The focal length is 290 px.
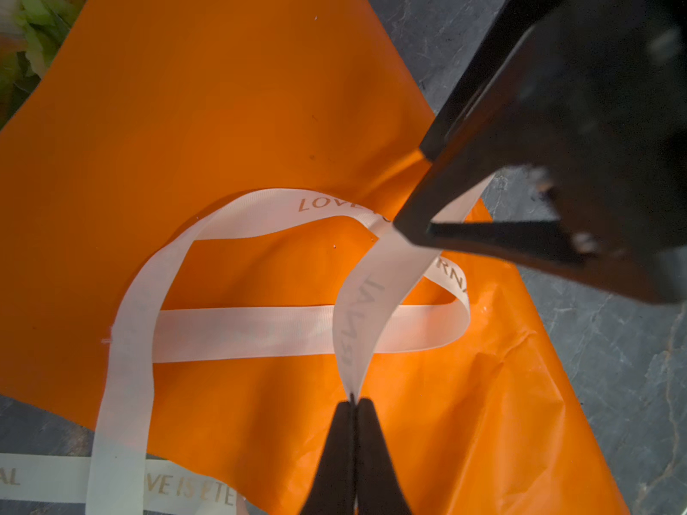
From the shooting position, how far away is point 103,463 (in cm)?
15.4

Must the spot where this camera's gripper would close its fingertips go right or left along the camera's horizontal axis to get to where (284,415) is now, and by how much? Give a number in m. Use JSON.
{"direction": "left", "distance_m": 0.033}

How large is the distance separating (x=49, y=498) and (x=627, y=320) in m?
0.41

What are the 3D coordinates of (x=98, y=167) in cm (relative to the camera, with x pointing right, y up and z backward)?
(-12.1, 4.1, -14.4)

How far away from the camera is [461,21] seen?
0.21 m

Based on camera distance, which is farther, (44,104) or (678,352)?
(678,352)

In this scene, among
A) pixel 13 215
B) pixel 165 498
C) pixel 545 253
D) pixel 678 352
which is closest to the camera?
pixel 545 253

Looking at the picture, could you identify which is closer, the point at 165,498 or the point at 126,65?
the point at 126,65

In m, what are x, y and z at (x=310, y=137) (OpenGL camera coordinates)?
(-0.018, 0.062, -0.159)

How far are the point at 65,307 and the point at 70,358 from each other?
0.02 meters

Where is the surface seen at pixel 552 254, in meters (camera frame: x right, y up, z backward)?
(0.060, 0.001, -0.082)

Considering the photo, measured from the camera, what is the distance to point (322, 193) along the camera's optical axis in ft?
0.51

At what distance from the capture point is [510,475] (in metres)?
0.16

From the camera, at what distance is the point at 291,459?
0.16 meters

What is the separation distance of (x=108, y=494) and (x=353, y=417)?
0.16 metres

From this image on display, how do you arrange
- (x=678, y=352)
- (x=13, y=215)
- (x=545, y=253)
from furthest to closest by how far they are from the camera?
1. (x=678, y=352)
2. (x=13, y=215)
3. (x=545, y=253)

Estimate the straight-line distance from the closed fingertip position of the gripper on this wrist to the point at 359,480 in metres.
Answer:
0.03

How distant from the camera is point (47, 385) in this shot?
14.5 centimetres

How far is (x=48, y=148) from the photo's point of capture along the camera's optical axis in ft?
0.46

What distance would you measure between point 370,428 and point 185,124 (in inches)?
6.24

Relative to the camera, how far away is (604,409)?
215 mm

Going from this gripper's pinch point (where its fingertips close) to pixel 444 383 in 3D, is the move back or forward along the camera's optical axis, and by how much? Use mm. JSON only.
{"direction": "forward", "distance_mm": 75}

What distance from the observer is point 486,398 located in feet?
0.55

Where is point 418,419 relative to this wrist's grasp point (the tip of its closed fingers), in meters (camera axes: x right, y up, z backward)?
(0.042, -0.038, -0.072)

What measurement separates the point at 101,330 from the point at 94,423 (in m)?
0.04

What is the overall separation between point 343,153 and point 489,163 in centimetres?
10.7
